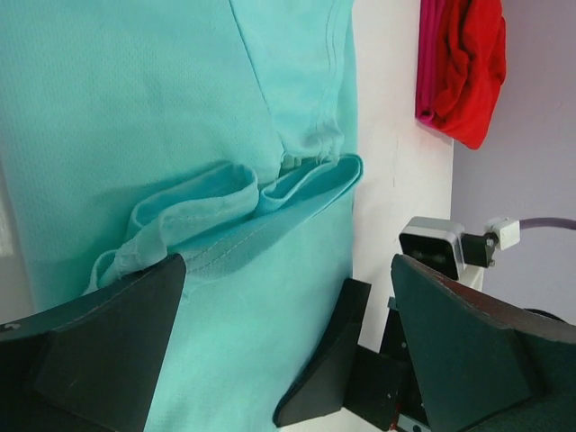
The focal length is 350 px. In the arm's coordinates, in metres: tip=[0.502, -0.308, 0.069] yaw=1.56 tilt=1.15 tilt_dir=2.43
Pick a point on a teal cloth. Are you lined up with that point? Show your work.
Teal cloth: at (186, 128)
Going straight down, the gripper lands at: (233, 254)
Error right in the image ~ -0.020 m
Error up in the image ~ 0.056 m
Image right, in the arm's axes = (cos(yaw), sin(yaw)) = (cos(1.56), sin(1.56)) = (0.011, 1.000)
Image up, in the arm's axes = (-sin(yaw), cos(yaw)) = (-1.000, 0.011)
Move = error right * image right + error up * image up = -0.020 * (0.011, 1.000) + 0.056 * (-1.000, 0.011) = (-0.056, -0.019) m
New position = tip + move = (0.502, -0.308) + (-0.056, -0.019) = (0.446, -0.327) m
Distance to move = sqrt((-0.056)**2 + (-0.019)**2) = 0.059 m
Lined up (within 0.02 m)? 0.059 >= 0.02, so no
